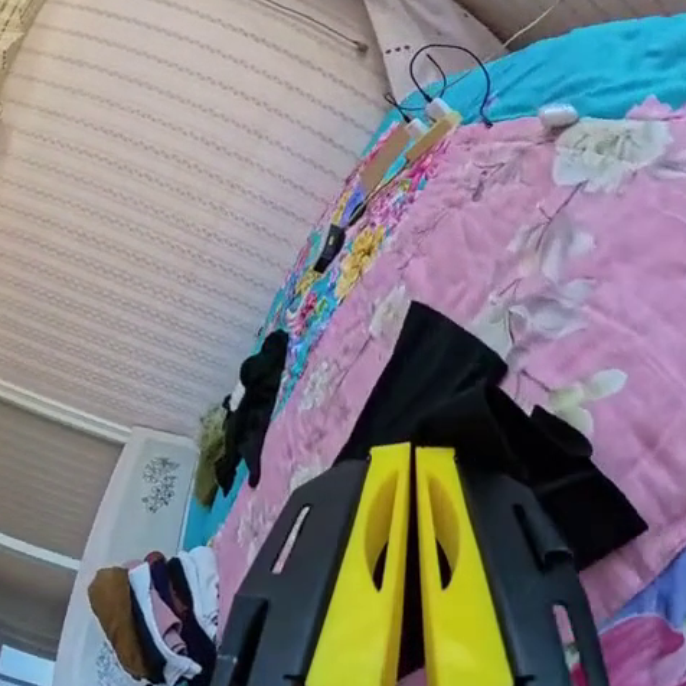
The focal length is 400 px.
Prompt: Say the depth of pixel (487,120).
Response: approx. 68.2 centimetres

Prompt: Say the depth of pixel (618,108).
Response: approx. 37.1 centimetres

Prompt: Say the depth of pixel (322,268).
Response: approx. 127.1 centimetres

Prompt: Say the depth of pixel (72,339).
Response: approx. 200.8 centimetres

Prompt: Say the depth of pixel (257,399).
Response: approx. 122.7 centimetres

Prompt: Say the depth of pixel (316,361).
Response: approx. 94.2 centimetres

